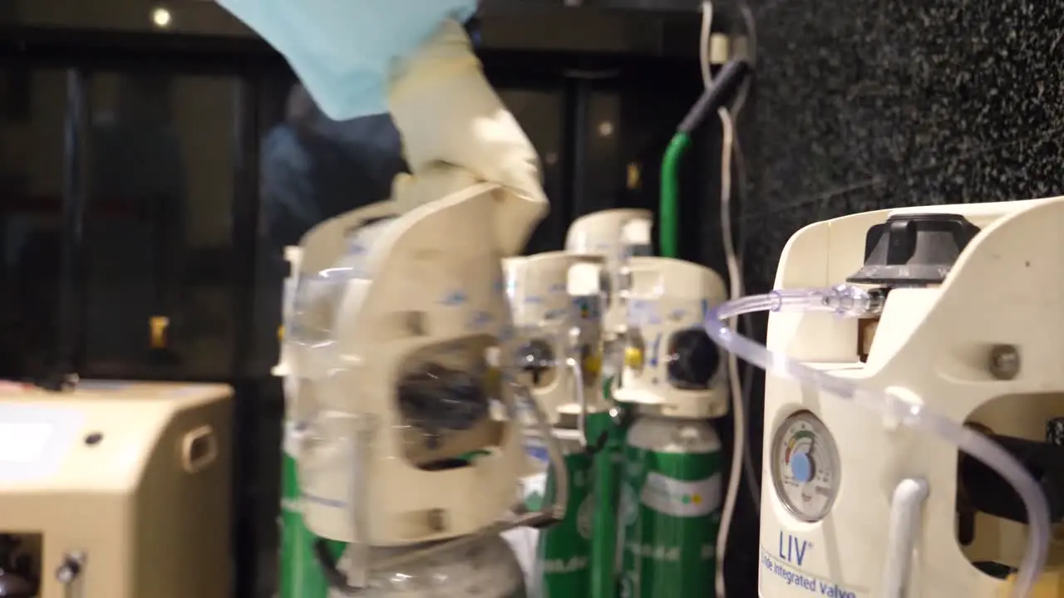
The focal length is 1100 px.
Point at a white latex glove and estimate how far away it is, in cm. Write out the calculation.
Position in the image: (463, 136)
Edges: (416, 53), (523, 247)
Span in pixels = sqrt((523 - 416)^2 + (247 - 53)^2) = 222 px
Real span ≈ 14.3 cm
Distance from the camera = focal length * real span / span in pixels = 1100 * 14.3 / 222 = 70.9 cm
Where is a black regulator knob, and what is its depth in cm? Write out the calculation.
Position in the image: (441, 400)
Edges: (398, 396), (489, 404)
Span in pixels = sqrt((489 - 398)^2 + (404 - 396)^2) = 91 px
Real span ≈ 5.7 cm
Distance from the camera = focal length * real span / span in pixels = 1100 * 5.7 / 91 = 68.9 cm
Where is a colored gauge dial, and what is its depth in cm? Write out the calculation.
Position in the image: (805, 466)
Edges: (798, 412), (812, 521)
Span in pixels = sqrt((812 - 798)^2 + (521 - 412)^2) = 110 px
Real span ≈ 4.8 cm
Distance from the camera = focal length * real span / span in pixels = 1100 * 4.8 / 110 = 48.0 cm
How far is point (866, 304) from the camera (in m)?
0.489
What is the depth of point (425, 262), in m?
0.664
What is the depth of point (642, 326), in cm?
91.0
